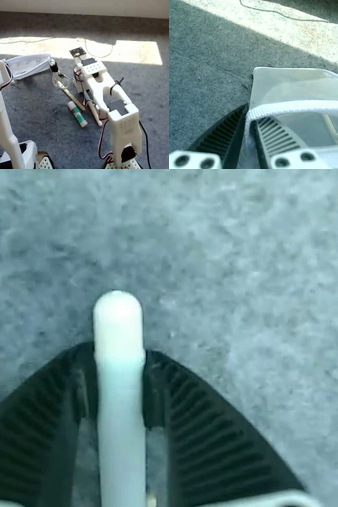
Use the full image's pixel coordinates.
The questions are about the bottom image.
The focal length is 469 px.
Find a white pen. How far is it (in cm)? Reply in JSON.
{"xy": [117, 334], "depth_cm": 10.7}
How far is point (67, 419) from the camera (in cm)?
10.0
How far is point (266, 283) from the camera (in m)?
0.11
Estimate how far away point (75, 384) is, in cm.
10.6
